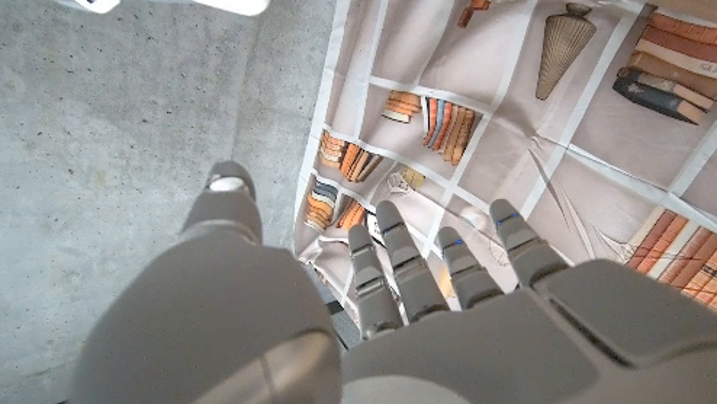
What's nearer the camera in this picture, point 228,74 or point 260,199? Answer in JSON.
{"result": "point 228,74"}
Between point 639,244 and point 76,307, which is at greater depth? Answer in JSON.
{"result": "point 76,307"}
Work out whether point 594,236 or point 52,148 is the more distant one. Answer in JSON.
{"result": "point 52,148"}
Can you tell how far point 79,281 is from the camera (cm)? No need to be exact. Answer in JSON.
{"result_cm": 92}
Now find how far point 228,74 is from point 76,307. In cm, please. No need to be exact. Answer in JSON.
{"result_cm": 73}
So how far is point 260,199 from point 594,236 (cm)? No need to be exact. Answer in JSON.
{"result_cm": 100}
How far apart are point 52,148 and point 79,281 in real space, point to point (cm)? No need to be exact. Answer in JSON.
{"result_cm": 36}
